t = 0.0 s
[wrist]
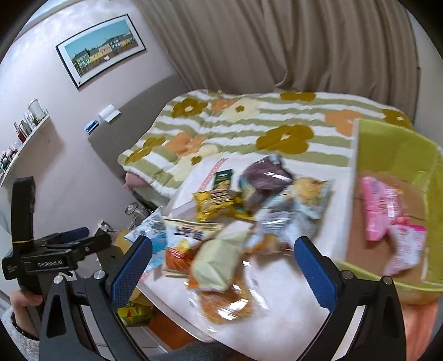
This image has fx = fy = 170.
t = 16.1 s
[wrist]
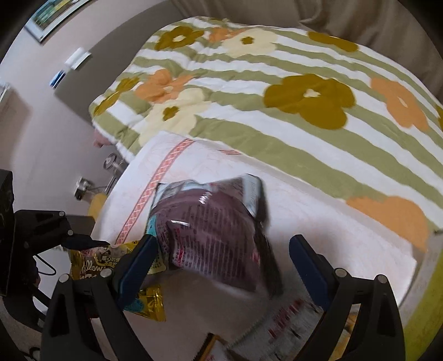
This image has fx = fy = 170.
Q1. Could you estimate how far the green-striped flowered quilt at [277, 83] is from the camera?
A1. 17.2 inches

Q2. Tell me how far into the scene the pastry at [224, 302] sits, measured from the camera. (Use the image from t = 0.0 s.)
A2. 9.0 inches

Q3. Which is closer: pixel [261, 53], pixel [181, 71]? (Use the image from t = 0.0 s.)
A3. pixel [261, 53]

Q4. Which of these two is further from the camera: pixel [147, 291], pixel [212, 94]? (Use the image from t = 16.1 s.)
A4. pixel [212, 94]

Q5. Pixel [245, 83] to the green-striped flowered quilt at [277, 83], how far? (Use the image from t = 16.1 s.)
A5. 4.1 inches

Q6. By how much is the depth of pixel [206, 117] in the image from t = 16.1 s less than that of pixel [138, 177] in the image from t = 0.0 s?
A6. 17.7 inches

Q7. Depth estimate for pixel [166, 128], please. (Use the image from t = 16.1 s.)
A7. 19.0 inches

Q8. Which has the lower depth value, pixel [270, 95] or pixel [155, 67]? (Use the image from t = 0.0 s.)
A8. pixel [270, 95]

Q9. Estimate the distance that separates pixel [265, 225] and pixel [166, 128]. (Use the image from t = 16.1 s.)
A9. 17.6 inches

